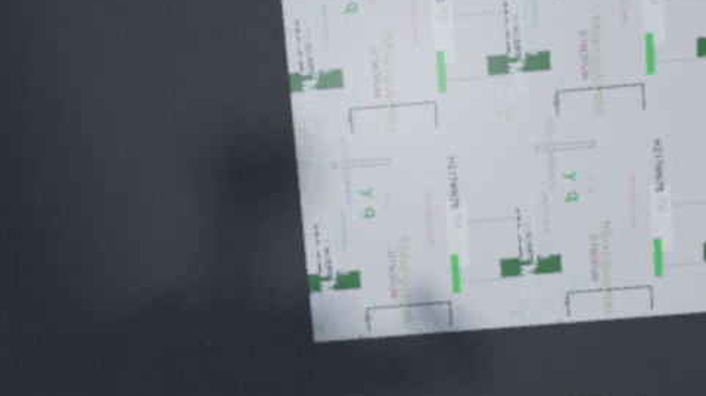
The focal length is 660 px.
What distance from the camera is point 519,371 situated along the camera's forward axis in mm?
407

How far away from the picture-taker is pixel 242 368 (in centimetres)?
40.9

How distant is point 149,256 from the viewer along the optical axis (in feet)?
1.313

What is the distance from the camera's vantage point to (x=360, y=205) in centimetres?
39.4

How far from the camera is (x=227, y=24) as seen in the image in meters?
0.381

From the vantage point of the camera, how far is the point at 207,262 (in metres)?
0.400

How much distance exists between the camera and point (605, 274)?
39.7 centimetres

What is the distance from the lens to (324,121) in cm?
38.7

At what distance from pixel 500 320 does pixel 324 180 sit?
13.6 cm

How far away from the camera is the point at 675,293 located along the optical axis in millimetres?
398

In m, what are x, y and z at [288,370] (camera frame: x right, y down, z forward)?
(-0.040, 0.106, 0.409)

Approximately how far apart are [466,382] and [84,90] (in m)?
0.289

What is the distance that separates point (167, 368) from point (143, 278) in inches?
2.29

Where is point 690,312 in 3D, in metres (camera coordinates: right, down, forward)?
(0.204, 0.069, 0.400)

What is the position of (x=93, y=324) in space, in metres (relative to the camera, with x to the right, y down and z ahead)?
(-0.159, 0.078, 0.407)
